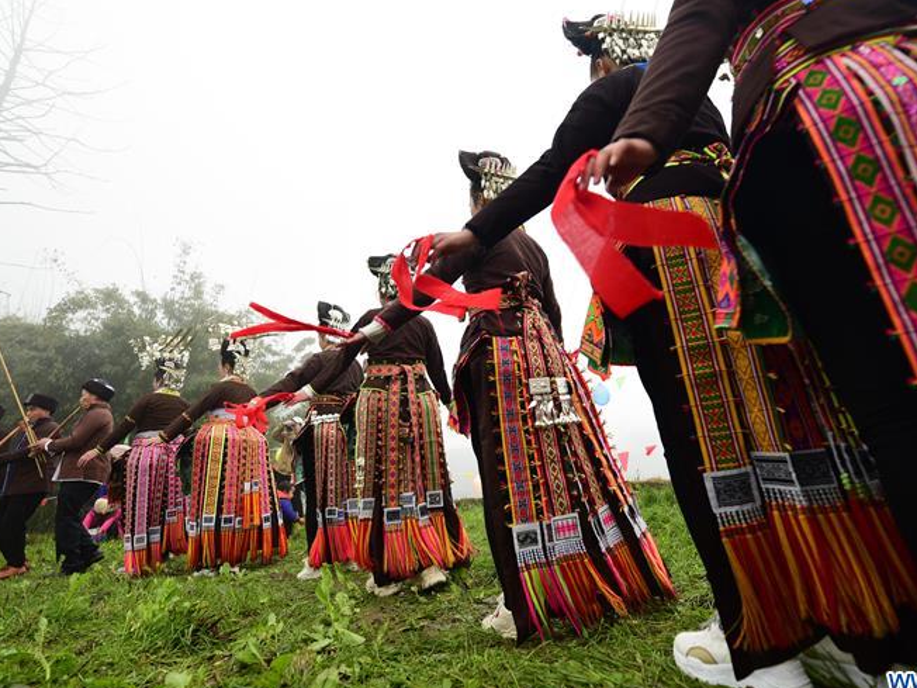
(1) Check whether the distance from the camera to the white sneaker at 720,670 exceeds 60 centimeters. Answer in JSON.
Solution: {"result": true}
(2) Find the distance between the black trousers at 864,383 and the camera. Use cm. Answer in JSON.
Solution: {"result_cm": 82.3}
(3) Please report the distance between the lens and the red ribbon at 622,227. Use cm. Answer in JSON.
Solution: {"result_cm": 100.4}
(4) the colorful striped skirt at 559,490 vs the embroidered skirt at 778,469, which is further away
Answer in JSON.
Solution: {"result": "colorful striped skirt"}
